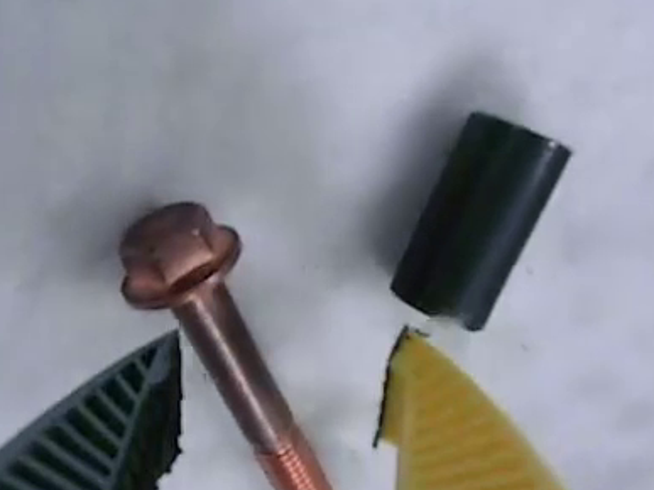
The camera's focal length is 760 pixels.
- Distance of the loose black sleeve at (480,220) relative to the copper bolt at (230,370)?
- That's roughly 0.051 meters.
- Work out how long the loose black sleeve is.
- Roughly 0.036 meters.
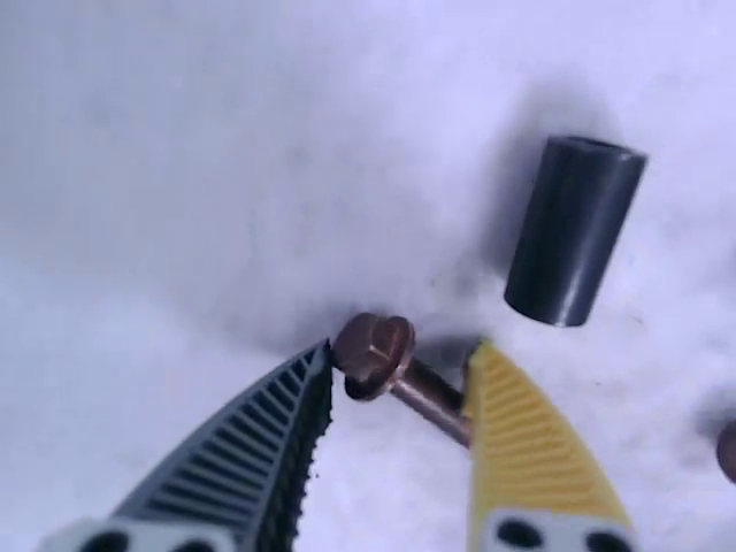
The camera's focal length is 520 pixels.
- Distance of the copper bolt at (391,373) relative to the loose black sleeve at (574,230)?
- That's roughly 0.047 meters.
